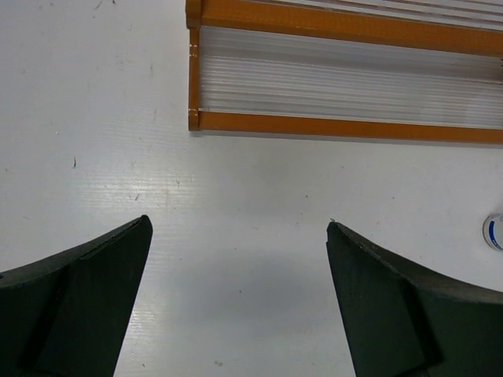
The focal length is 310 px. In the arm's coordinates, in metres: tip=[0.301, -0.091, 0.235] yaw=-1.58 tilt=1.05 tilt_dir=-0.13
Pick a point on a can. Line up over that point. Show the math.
Can: pixel (493, 225)
Spot straight below the gripper: (208, 234)
Gap right in the picture ≈ 0.386 m
Gap up in the picture ≈ 0.016 m
Picture right, in the arm's axes = (cos(yaw), sin(yaw)) = (cos(-1.58), sin(-1.58)) = (-0.009, -1.000)
Picture up, in the arm's axes = (-sin(yaw), cos(yaw)) = (1.000, -0.009)
Move = gap right · picture right + gap up · picture up = 0.386 · (-0.009, -1.000) + 0.016 · (1.000, -0.009) = (0.013, -0.386) m
New position = tip + move = (0.301, -0.091) + (0.013, -0.386) = (0.314, -0.477) m
Length of the move = √(0.013² + (-0.386)²) = 0.386 m
Lined up already (within 0.02 m)? 0.386 ≥ 0.02, so no
